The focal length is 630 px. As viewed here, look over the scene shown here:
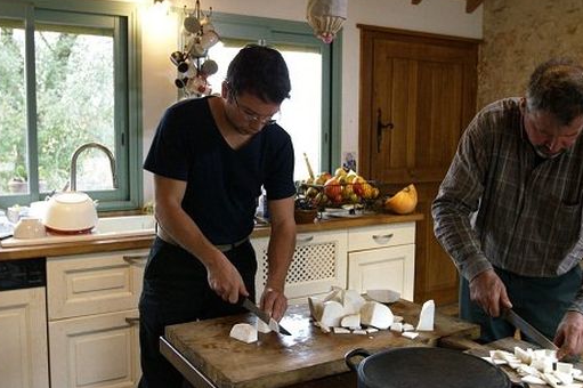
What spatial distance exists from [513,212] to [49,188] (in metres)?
2.31

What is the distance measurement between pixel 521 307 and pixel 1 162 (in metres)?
2.44

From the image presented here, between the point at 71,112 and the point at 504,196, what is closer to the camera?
the point at 504,196

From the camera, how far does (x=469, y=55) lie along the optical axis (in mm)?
4627

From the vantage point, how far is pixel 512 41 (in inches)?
176

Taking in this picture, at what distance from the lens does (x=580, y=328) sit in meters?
1.42

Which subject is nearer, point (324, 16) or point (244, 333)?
point (244, 333)

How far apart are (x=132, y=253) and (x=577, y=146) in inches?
69.9

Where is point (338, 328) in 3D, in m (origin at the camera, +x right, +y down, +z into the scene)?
(0.12, 0.33, 1.56)

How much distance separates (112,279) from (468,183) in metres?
1.57

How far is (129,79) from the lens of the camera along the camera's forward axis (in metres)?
3.24

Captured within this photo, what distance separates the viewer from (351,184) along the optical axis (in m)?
3.28

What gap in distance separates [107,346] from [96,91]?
4.29ft

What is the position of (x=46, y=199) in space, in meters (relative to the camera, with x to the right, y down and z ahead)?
(-1.19, 0.03, 3.11)

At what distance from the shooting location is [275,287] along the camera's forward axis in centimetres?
176

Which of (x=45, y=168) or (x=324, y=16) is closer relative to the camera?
(x=324, y=16)

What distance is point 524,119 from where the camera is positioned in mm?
1697

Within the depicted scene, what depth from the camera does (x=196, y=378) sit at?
4.52ft

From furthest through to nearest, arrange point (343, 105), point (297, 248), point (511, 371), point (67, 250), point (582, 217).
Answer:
point (343, 105) → point (297, 248) → point (67, 250) → point (582, 217) → point (511, 371)

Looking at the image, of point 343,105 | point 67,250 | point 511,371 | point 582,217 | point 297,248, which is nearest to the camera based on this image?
point 511,371

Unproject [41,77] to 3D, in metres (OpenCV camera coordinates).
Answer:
(-1.21, -0.57, 3.10)

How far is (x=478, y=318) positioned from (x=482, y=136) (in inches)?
21.3

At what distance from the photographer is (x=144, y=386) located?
1.80 meters
